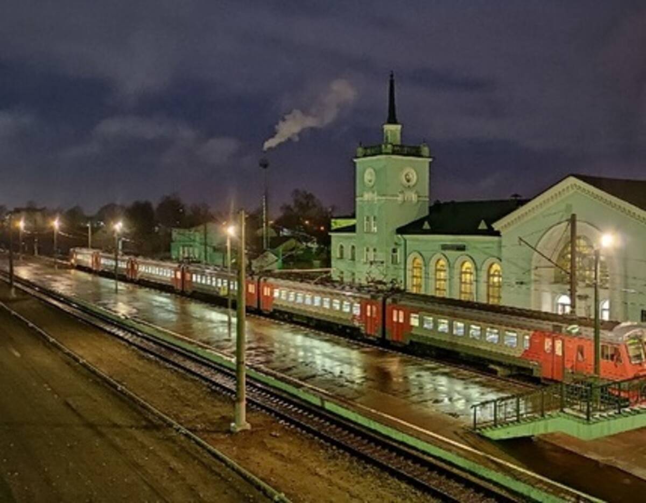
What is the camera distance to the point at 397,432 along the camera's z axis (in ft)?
65.7

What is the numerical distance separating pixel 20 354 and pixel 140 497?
1885 cm

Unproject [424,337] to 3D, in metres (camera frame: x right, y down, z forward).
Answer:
(4.88, 4.15, 33.31)

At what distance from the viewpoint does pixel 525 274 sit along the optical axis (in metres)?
45.5

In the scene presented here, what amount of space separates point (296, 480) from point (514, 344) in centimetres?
1448

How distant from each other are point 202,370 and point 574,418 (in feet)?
53.2

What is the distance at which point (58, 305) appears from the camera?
1994 inches

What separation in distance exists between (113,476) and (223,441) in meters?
3.69

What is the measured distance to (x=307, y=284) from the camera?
139ft

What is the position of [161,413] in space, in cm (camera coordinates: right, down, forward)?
(-510, 514, 2194)

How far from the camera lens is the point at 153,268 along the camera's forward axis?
68.3 meters

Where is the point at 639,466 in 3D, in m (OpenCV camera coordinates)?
(8.29, 5.63, 18.14)

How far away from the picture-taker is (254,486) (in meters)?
16.3

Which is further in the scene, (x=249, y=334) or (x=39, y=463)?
(x=249, y=334)

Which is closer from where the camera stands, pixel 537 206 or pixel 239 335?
pixel 239 335

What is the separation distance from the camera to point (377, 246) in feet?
197

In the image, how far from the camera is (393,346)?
35.4 metres

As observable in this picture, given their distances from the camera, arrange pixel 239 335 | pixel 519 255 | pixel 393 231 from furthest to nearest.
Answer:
pixel 393 231 > pixel 519 255 > pixel 239 335

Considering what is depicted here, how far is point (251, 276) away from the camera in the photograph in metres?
49.7

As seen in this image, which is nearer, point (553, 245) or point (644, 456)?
point (644, 456)

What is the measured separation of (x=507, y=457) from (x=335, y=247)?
4855 cm

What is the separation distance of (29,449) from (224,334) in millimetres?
19376

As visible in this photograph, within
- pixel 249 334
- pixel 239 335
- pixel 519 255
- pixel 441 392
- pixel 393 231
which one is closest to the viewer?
pixel 239 335
